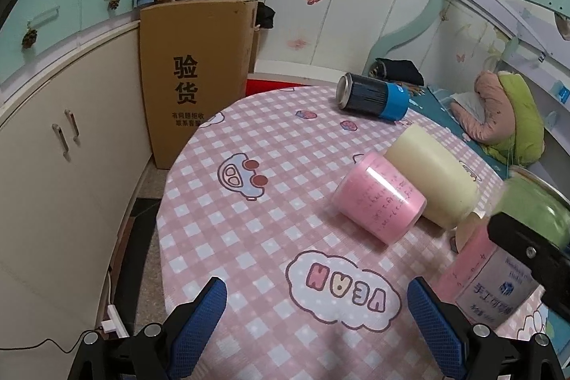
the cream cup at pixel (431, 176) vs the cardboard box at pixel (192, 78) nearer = the cream cup
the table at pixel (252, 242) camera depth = 19.2 centimetres
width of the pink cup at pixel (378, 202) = 6.7 centimetres
